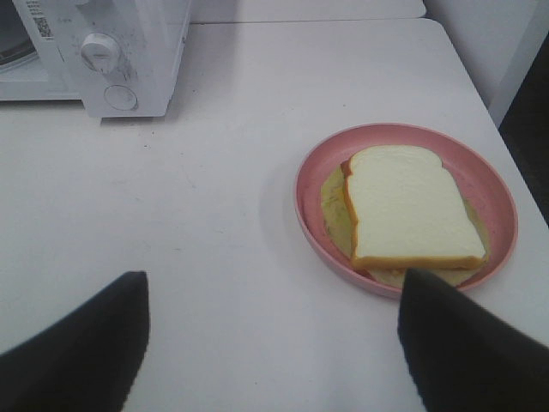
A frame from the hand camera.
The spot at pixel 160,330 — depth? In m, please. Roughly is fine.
about 0.37 meters
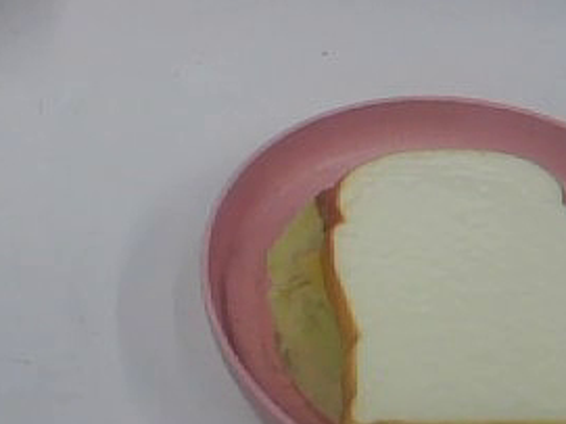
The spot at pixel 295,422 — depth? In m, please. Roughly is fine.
about 0.38 meters
